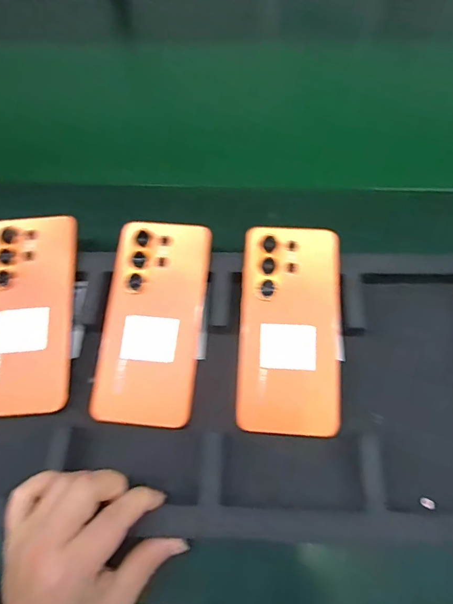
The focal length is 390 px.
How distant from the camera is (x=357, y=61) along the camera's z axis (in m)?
0.662

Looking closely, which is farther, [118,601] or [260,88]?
[260,88]

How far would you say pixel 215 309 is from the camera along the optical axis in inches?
13.30

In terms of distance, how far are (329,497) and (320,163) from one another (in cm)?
60.1

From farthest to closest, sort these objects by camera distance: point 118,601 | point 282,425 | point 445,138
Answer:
point 445,138, point 282,425, point 118,601

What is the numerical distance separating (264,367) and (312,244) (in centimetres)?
11.3

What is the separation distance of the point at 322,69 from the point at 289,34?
83 mm

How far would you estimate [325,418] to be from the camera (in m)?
0.312

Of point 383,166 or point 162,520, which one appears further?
point 383,166

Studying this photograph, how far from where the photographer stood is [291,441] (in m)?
0.313

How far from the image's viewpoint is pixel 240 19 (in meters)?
0.640

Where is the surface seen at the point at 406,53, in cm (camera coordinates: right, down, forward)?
(31.1, -43.0, 63.8)

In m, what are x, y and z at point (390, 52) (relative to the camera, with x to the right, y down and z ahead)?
(0.287, -0.436, 0.645)

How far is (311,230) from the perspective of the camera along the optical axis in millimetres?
338

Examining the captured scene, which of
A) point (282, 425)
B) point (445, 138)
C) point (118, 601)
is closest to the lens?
point (118, 601)

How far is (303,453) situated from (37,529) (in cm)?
18.5

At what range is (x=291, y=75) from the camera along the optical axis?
68.2cm

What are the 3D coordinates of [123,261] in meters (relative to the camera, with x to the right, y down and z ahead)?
(-0.089, -0.036, 0.344)

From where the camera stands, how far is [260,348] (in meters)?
0.323

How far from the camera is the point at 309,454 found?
12.15 inches

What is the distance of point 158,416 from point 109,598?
4.39 inches

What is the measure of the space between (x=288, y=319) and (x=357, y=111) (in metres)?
0.547

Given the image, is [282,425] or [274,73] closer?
[282,425]
